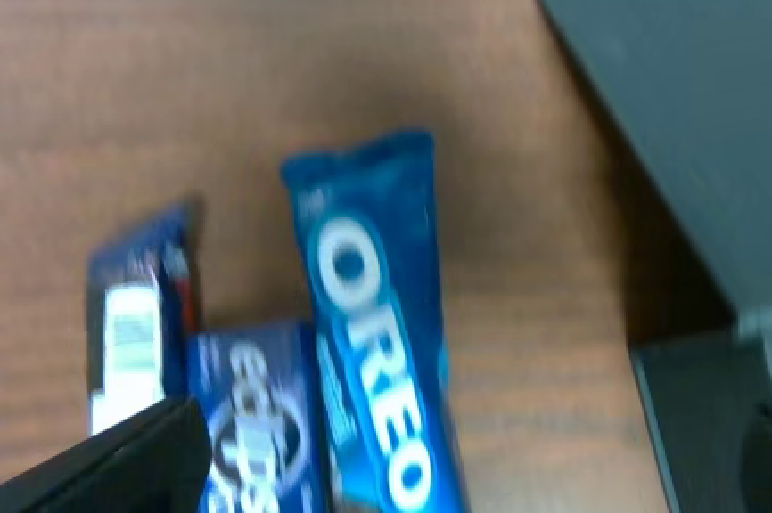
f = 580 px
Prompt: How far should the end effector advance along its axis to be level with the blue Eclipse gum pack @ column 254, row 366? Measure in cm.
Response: About 7.3 cm.

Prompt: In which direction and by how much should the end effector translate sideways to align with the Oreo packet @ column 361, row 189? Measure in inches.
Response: Just about 1.4 in left.

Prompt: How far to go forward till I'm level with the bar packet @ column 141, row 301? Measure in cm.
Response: 8.1 cm from the fingertips.

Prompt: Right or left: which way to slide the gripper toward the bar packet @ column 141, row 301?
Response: The answer is left.

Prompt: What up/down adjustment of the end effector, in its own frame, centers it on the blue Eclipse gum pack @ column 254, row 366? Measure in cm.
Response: Go 4.8 cm down.

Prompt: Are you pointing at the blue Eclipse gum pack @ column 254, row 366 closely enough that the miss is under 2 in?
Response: Nope.

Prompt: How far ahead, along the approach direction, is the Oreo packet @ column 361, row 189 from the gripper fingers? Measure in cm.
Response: Around 10.2 cm to go.

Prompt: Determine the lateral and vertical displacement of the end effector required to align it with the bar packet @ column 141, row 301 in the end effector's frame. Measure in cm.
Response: It's 10.2 cm left and 2.9 cm down in the gripper's frame.

